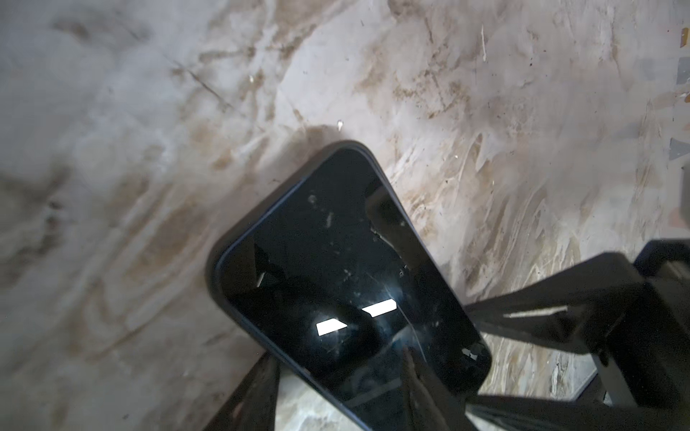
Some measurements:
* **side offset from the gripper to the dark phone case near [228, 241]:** left 3.5 cm
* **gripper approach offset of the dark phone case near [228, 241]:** 0.7 cm
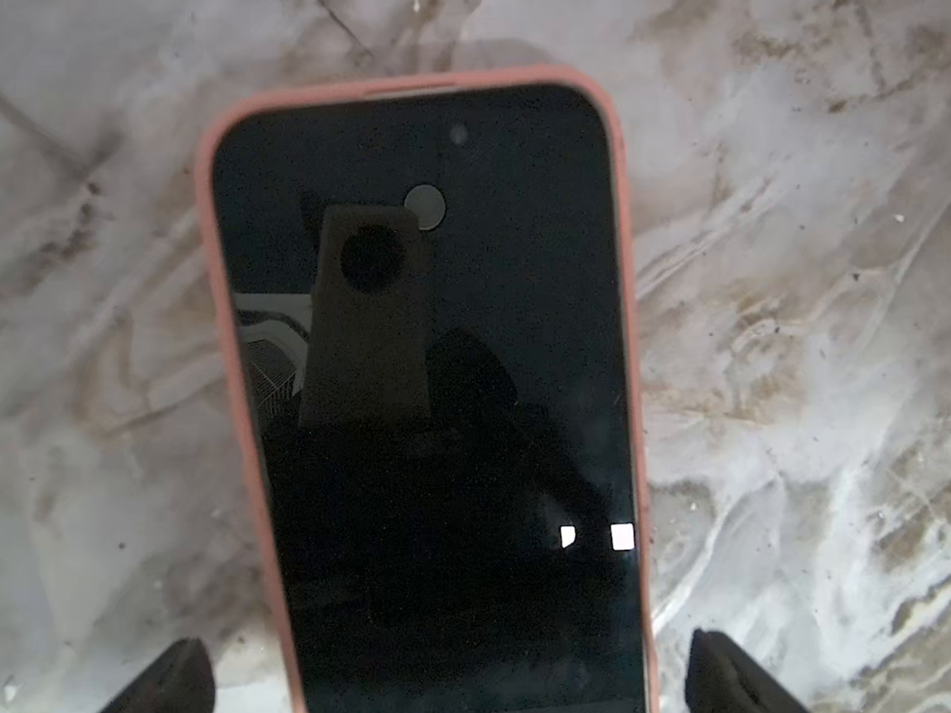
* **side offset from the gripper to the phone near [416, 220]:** left 0.5 cm
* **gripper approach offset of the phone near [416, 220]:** 3.6 cm
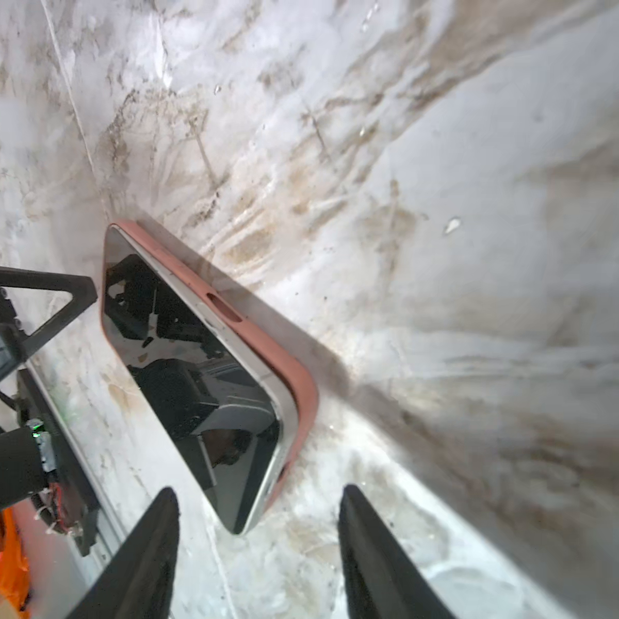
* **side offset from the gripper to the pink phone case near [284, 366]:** right 1.0 cm
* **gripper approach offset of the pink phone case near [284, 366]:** 3.7 cm
